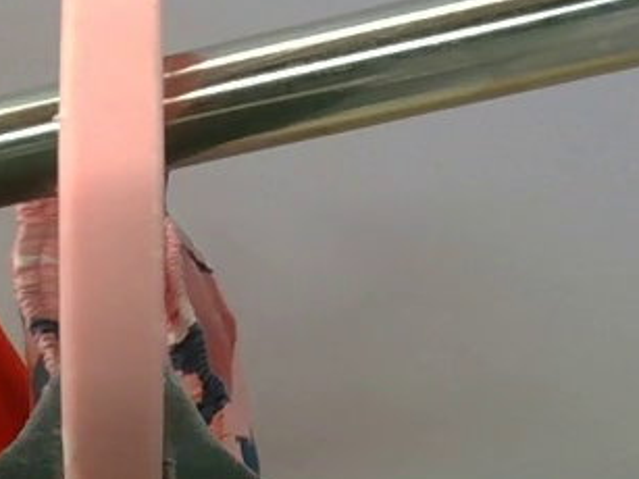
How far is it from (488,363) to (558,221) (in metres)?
0.115

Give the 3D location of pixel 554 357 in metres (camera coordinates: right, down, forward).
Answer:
(0.141, 0.074, 0.596)

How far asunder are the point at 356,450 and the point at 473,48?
605mm

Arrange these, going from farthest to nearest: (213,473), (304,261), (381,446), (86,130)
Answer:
(381,446) → (304,261) → (213,473) → (86,130)

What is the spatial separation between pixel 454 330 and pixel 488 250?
0.212 feet

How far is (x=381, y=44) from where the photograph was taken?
0.266 ft

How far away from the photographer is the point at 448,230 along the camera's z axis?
21.09 inches

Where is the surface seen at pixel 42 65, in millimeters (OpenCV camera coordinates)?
(-150, -95, 476)

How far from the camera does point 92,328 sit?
0.229 ft

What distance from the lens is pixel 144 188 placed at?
7.0 centimetres

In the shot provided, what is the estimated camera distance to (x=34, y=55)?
1.550ft

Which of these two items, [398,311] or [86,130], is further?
[398,311]

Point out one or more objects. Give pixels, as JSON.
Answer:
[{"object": "hanger", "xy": [113, 192]}]

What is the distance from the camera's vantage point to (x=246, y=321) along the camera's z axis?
1.917 feet

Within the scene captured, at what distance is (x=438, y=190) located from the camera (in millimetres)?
519

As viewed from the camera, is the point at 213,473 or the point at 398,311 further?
the point at 398,311

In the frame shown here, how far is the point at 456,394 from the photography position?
62.1 cm

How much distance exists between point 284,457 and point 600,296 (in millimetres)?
248
